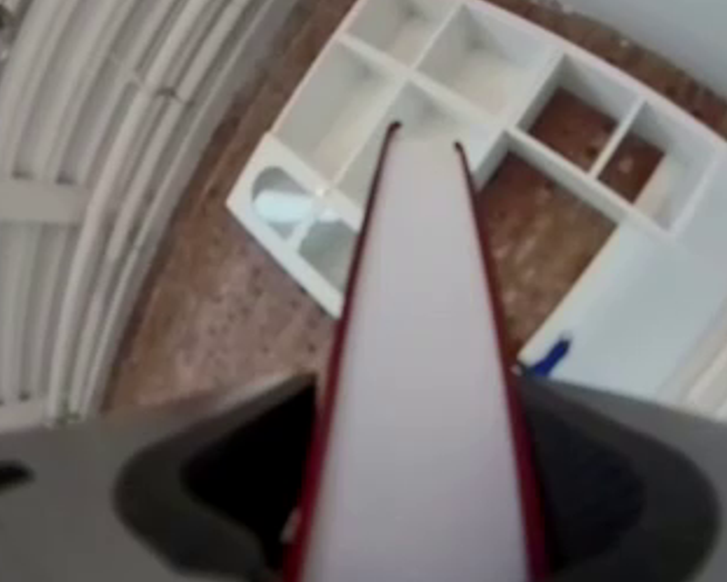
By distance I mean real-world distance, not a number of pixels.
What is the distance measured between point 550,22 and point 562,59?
0.41 meters

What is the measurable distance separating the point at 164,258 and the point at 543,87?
6.447 feet

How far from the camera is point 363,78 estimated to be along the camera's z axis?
3.679 feet

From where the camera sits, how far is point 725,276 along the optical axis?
0.66 m

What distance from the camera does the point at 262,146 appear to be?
106.2cm

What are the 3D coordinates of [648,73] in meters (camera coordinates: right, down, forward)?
(0.920, -0.665, 0.765)

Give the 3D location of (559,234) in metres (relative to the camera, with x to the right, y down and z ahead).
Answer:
(0.616, -0.160, 0.988)

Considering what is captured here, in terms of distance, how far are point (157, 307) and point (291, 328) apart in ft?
3.19

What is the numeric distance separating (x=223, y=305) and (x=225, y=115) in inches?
36.52

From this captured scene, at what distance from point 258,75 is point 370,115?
72.3cm

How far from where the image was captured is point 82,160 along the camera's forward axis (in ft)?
4.96

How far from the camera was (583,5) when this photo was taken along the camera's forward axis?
0.78m

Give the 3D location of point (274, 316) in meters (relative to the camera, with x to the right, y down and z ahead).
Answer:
(-0.384, 0.116, 1.532)

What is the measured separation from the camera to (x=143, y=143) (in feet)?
4.87

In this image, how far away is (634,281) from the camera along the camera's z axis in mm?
832

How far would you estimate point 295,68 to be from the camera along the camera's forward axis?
1337 mm

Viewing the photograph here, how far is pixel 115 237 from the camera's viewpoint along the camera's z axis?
1581 mm

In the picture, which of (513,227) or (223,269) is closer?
(513,227)

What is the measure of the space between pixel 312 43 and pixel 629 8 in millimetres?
1253

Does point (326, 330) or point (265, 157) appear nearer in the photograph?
point (265, 157)

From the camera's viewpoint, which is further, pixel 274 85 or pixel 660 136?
pixel 274 85
